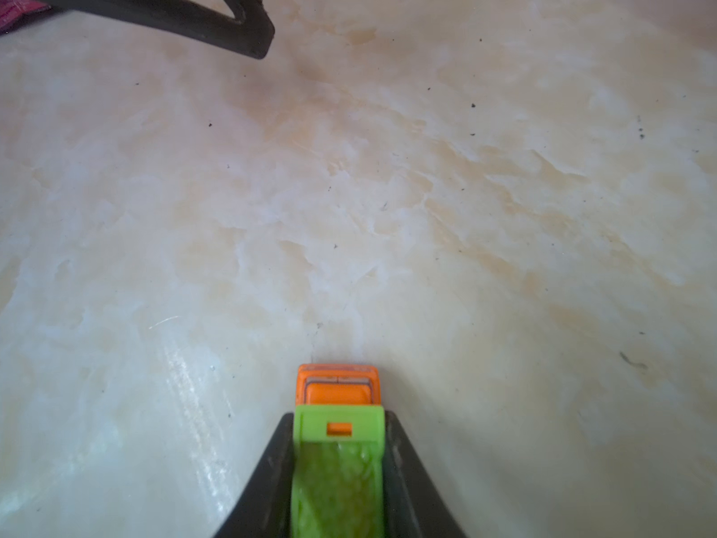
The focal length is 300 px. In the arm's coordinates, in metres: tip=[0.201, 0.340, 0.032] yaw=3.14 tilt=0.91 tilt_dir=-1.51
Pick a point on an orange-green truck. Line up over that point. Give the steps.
Orange-green truck: at (338, 386)
Going straight down, the gripper lands at: (336, 430)
Gap right in the picture ≈ 0.001 m
Gap up in the picture ≈ 0.012 m
Picture right, in the arm's axes = (cos(yaw), sin(yaw)) = (cos(3.14), sin(3.14)) = (-1.000, 0.002)
Picture up, in the arm's axes = (-sin(yaw), cos(yaw)) = (-0.002, -1.000)
Move = gap right × picture right + gap up × picture up = 0.001 × (-1.000, 0.002) + 0.012 × (-0.002, -1.000) = (-0.001, -0.012) m
Goal = tip + move = (0.201, 0.340) + (-0.001, -0.012) = (0.200, 0.328) m
Distance to move = √((-0.001)² + (-0.012)²) = 0.012 m
Lined up before moving (within 0.02 m)? 0.012 < 0.02, so yes
